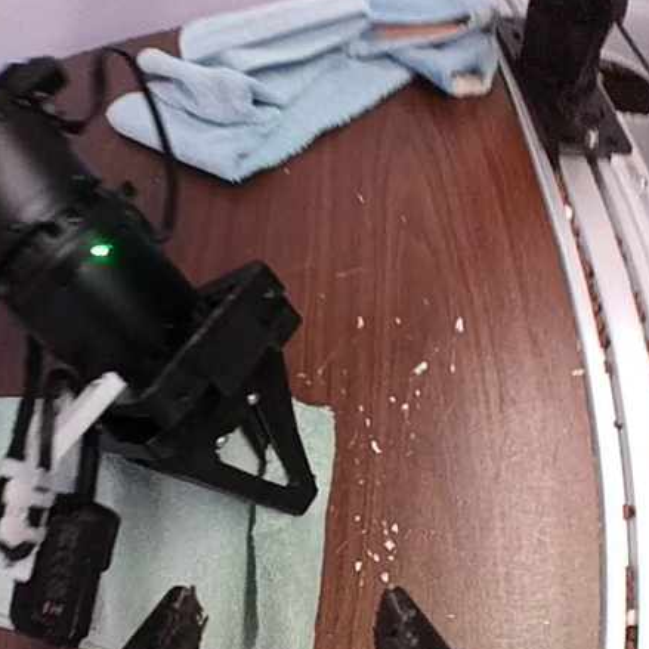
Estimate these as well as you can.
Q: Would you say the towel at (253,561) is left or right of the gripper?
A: Left.
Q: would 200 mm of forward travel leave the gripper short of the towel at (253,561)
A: No.
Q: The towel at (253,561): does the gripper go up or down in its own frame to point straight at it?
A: Down.
